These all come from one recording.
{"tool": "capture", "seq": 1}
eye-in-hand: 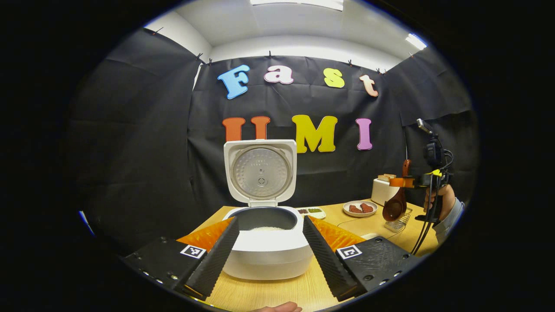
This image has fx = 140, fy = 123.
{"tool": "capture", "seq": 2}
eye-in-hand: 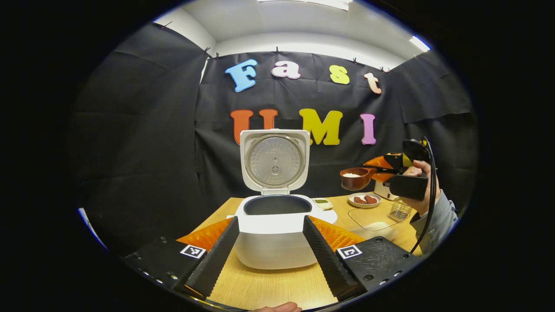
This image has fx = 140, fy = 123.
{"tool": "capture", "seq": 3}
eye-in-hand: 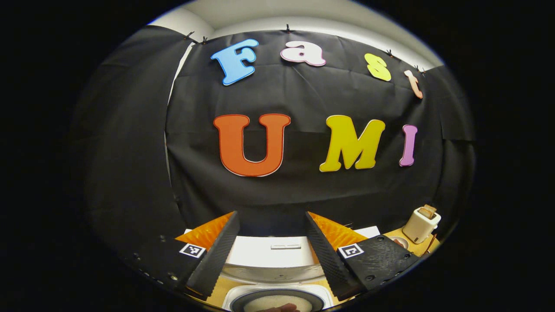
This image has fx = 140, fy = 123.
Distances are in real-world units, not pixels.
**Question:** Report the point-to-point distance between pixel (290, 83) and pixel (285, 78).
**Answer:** 35 mm

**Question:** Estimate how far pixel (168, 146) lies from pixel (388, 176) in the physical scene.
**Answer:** 1096 mm

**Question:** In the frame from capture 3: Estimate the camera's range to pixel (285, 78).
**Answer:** 481 mm

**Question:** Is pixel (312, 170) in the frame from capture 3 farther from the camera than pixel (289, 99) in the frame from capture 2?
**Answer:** no

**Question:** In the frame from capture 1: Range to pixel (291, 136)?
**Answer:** 861 mm

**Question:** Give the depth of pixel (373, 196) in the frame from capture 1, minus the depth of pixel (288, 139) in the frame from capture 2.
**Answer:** 213 mm

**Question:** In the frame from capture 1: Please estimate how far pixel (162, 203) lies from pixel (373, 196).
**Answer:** 1212 mm

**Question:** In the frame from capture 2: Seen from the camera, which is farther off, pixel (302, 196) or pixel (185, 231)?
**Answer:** pixel (185, 231)

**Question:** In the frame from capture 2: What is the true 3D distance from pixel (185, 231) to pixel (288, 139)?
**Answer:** 887 mm

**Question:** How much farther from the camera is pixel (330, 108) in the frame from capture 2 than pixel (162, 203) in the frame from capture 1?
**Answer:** 308 mm

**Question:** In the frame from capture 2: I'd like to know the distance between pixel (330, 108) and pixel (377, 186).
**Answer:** 666 mm

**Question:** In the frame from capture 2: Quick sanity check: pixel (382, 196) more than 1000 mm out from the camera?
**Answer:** no

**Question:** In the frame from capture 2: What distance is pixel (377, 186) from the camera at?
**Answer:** 659 mm

